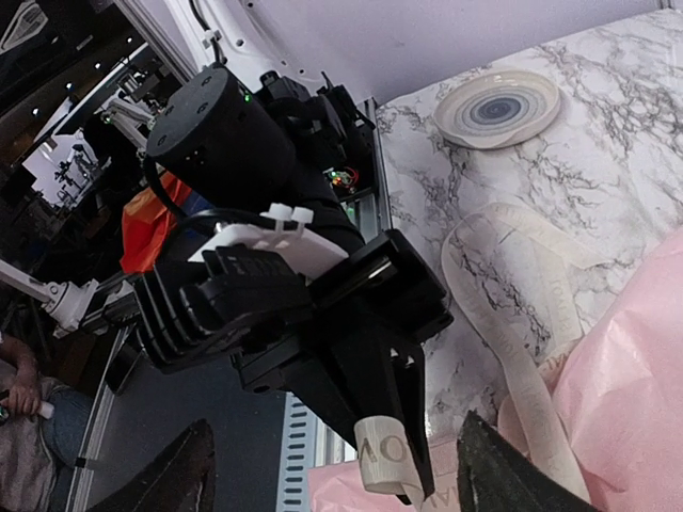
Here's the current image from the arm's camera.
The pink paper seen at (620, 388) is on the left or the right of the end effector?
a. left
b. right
b
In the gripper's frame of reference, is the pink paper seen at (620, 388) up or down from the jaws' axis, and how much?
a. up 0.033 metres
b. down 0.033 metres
b
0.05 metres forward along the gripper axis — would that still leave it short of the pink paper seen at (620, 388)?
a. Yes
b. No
b
